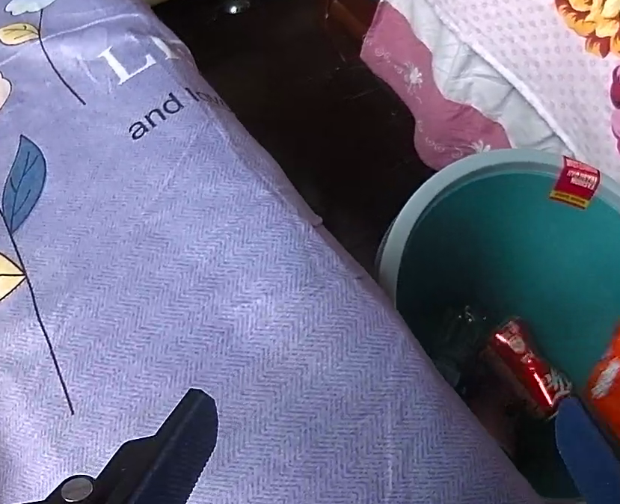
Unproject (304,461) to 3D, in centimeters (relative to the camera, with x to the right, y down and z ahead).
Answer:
(-0.3, 7.0, 14.4)

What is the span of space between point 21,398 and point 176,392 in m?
0.068

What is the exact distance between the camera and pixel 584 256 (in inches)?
12.58

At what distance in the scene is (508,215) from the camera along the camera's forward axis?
1.043 ft

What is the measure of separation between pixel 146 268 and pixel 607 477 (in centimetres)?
16.7

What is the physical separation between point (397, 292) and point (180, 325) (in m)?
0.117

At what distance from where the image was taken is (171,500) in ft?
0.274

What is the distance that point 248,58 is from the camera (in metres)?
0.991

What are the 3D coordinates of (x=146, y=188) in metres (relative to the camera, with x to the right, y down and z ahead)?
(-0.072, -0.028, 0.192)

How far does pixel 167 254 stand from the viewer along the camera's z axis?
0.585 feet

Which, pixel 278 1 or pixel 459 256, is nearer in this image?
pixel 459 256

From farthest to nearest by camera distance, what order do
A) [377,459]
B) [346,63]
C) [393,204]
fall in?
[346,63] → [393,204] → [377,459]

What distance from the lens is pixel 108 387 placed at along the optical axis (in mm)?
153

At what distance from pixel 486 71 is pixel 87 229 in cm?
42.8

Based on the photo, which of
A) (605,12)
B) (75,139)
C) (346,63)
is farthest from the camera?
(346,63)

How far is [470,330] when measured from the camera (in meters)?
0.415

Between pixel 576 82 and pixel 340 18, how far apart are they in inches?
20.24

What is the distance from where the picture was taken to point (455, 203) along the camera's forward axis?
0.934 feet

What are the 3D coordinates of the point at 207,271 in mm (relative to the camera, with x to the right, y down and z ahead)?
(-40, 7, 176)

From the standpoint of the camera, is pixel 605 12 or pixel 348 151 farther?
pixel 348 151

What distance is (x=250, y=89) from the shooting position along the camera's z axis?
948 mm

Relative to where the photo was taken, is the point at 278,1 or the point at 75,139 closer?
the point at 75,139

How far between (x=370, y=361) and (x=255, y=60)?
0.968 m
